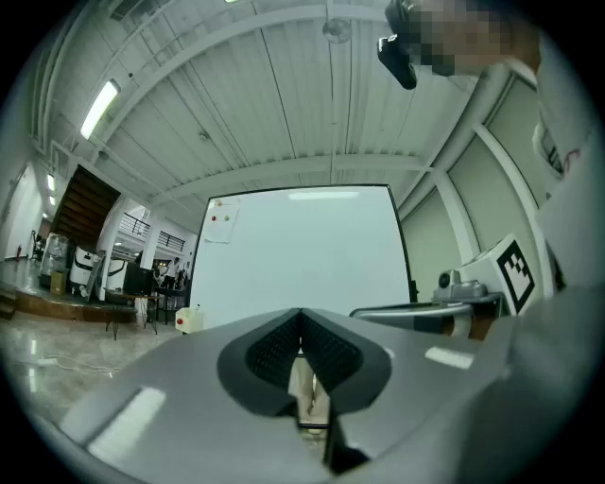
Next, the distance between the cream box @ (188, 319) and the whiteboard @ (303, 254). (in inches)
23 in
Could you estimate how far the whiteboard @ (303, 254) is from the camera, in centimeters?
58 cm
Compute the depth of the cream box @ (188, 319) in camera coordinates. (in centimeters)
47 cm
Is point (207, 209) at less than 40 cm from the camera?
no
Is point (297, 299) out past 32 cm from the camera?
yes
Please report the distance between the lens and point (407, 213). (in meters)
2.33 m
